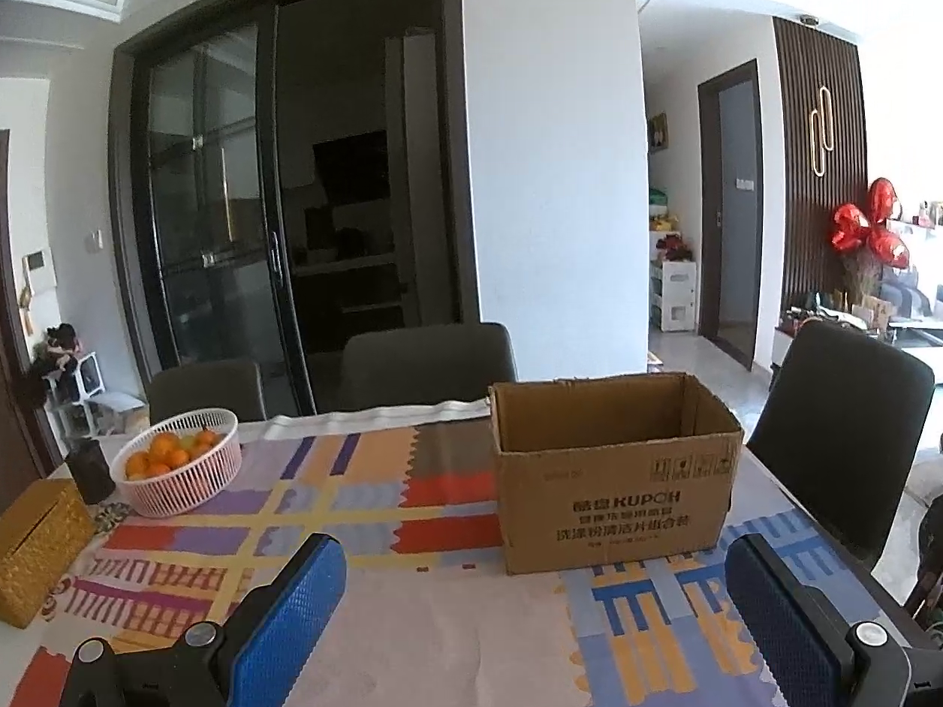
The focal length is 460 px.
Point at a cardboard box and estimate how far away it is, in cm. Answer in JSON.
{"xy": [613, 470], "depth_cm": 39.6}
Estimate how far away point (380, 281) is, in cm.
332.3
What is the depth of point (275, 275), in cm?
150.0
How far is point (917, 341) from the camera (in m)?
2.332
